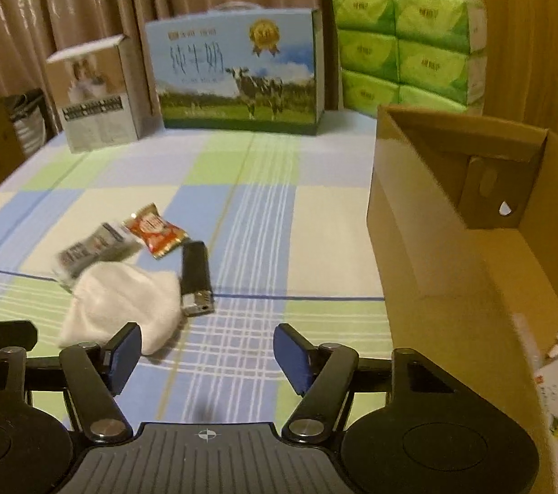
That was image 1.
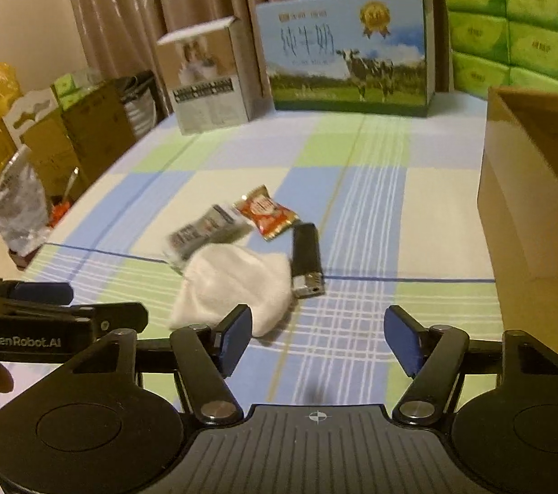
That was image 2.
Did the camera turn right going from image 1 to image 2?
no
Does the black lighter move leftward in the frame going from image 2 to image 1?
yes
